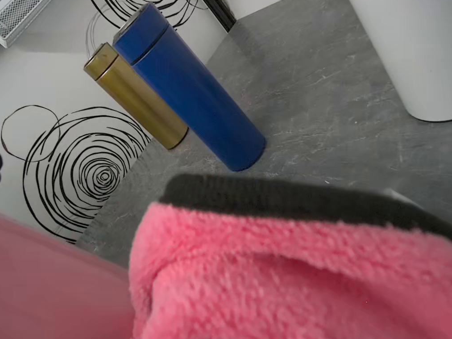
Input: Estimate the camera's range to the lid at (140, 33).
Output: Its depth is about 0.312 metres.
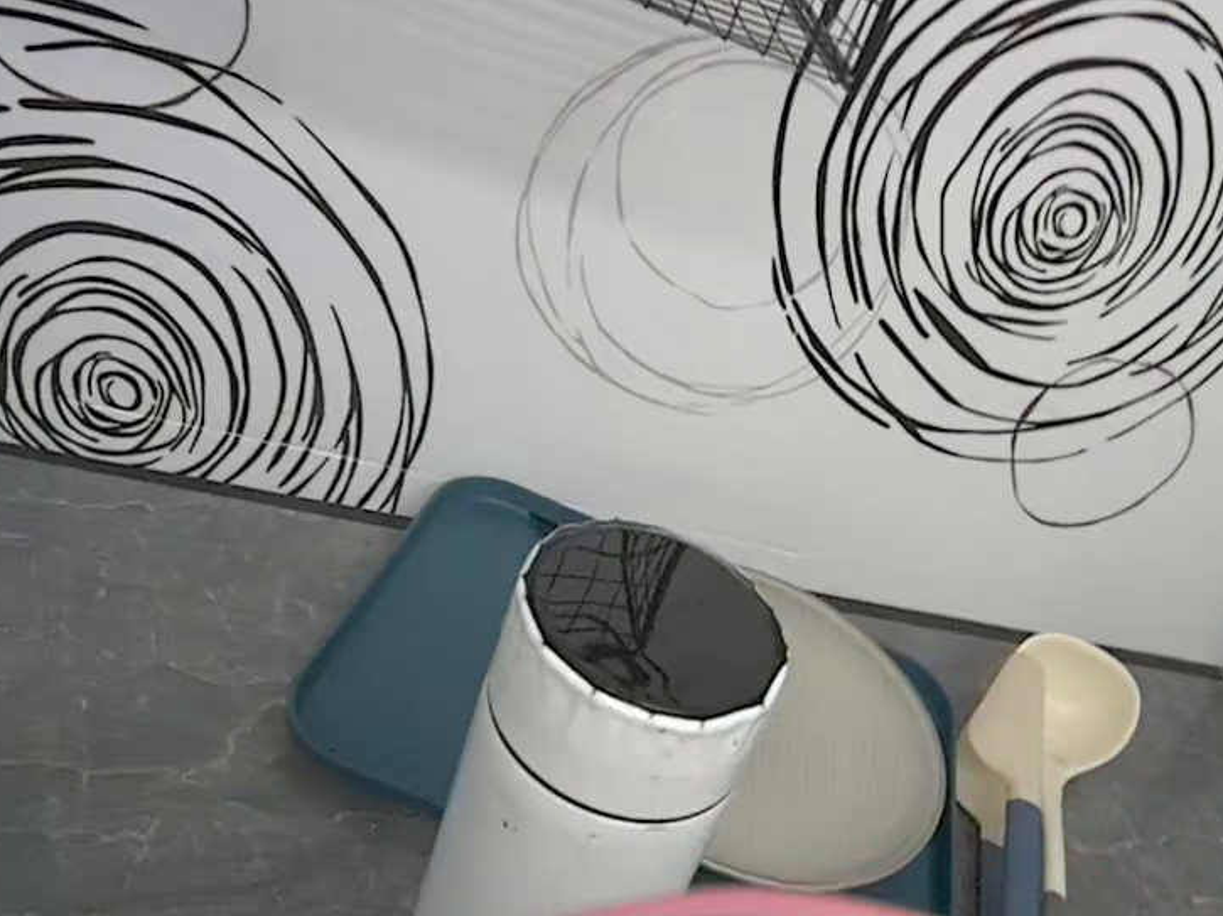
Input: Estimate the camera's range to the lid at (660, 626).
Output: Its depth is about 0.251 metres.
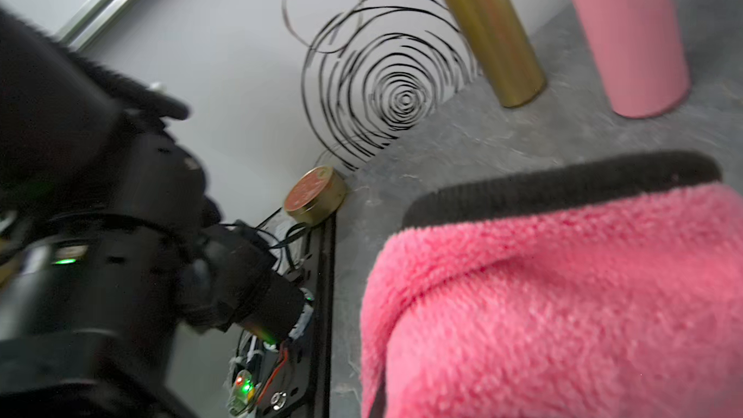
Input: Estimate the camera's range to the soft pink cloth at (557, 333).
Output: Its depth is about 0.056 metres.
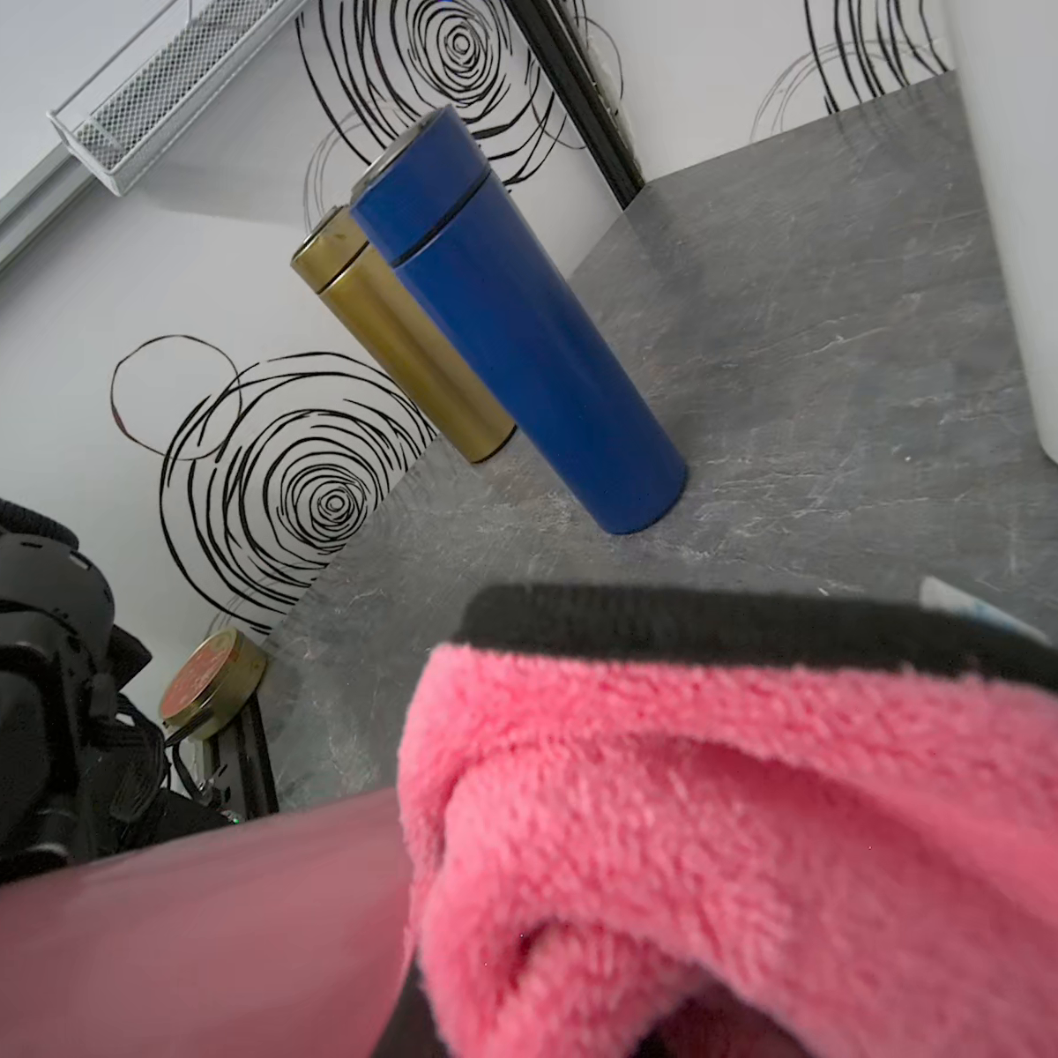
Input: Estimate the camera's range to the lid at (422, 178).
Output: Its depth is about 0.246 metres.
